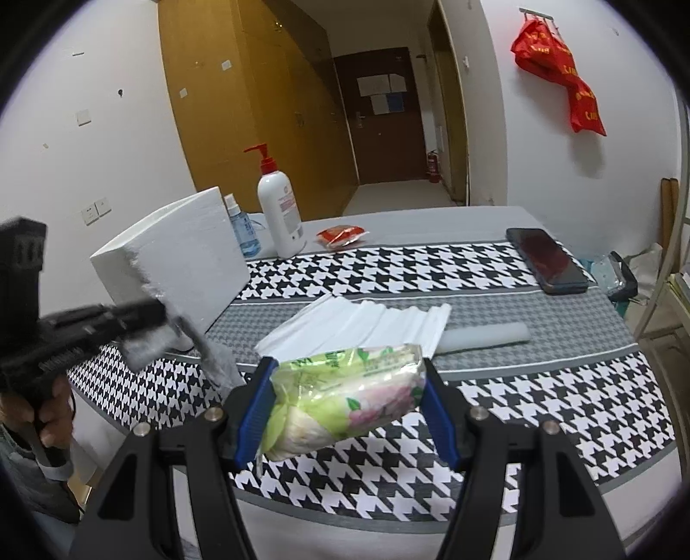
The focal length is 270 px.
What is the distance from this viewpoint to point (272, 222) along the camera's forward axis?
1.328 feet

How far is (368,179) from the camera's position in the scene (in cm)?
367.2

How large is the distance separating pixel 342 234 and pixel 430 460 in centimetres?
34.8

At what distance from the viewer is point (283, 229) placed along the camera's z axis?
1.362ft

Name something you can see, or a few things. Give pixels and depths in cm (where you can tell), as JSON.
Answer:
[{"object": "green tissue pack", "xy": [345, 396], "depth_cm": 10.0}, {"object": "houndstooth table", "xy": [560, 409]}]

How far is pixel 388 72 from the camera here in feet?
8.56

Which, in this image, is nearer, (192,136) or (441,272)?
(441,272)

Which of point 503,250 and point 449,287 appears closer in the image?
point 449,287

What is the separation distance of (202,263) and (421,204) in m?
2.71

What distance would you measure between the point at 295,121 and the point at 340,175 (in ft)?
3.93

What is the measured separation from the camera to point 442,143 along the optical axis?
265.6cm

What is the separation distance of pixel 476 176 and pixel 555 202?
2.262 feet

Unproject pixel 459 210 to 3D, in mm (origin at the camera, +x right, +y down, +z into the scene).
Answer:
(232, -169, 483)

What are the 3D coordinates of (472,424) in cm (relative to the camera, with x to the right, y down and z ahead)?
(4.0, 4.1, 6.8)

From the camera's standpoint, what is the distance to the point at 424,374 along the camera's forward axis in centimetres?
10.0

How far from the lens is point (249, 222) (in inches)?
18.76

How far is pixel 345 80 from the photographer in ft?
9.14

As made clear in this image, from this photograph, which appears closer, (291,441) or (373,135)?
(291,441)
